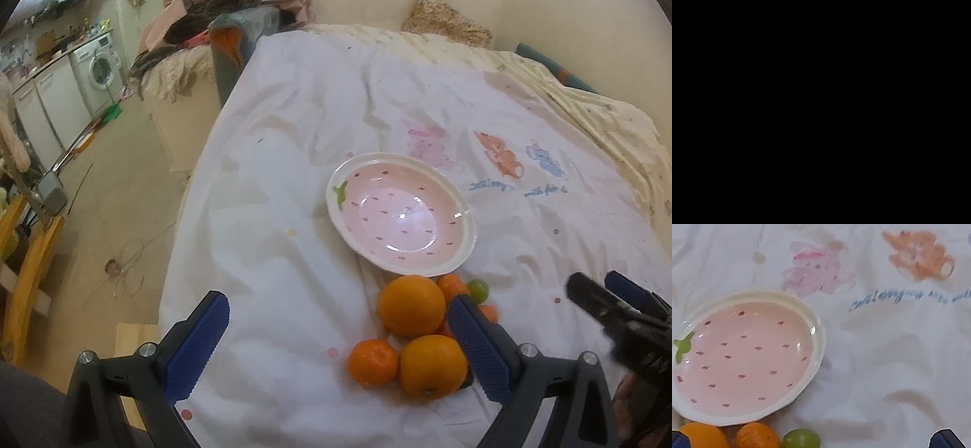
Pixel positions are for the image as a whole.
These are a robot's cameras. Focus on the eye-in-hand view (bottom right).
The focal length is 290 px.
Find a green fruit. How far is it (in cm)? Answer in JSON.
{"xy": [801, 445], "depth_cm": 23.7}
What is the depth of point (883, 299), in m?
0.340
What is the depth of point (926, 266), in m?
0.386
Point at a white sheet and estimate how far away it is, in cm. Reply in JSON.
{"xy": [963, 367], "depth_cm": 26.6}
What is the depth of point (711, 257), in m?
0.489
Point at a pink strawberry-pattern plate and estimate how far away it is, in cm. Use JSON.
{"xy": [743, 358], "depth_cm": 34.2}
